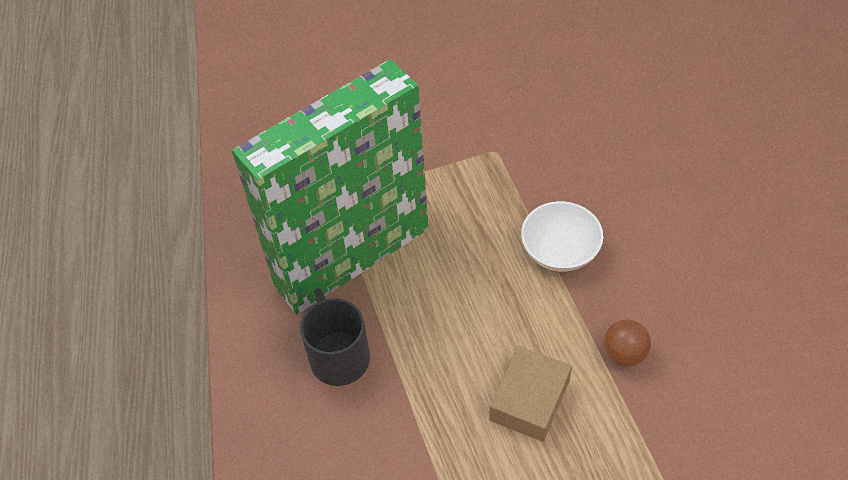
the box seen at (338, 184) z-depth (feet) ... 4
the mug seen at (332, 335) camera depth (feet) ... 4
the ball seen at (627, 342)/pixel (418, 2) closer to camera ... ball seen at (627, 342)
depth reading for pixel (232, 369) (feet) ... 4
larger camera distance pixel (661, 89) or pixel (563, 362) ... pixel (661, 89)
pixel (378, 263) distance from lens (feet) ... 4
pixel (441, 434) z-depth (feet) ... 4
